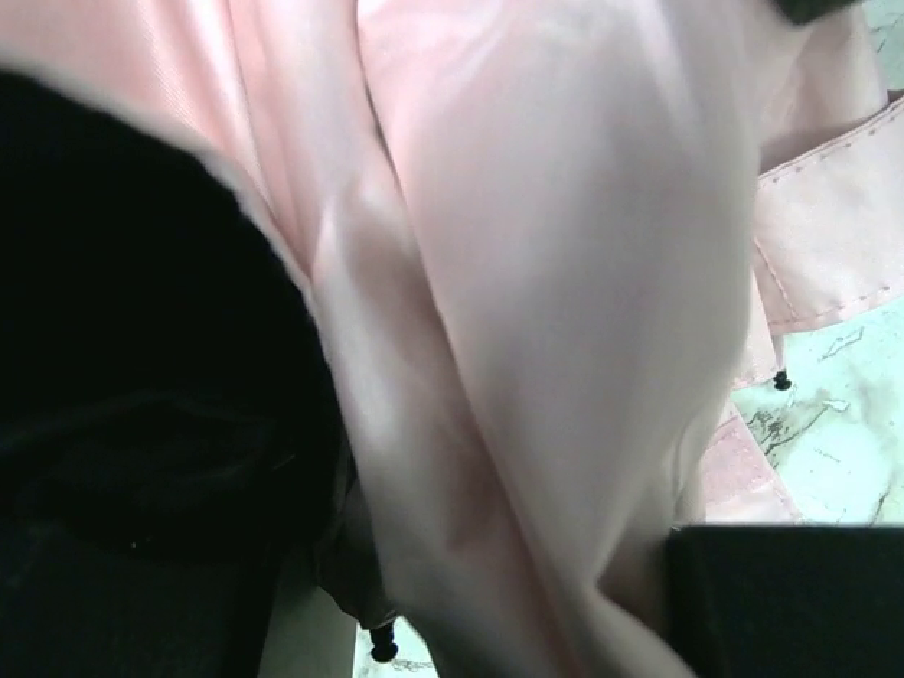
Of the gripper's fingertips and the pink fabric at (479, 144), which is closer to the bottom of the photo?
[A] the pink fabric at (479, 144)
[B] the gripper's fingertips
[B]
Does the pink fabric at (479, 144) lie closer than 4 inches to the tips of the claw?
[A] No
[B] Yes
[B]
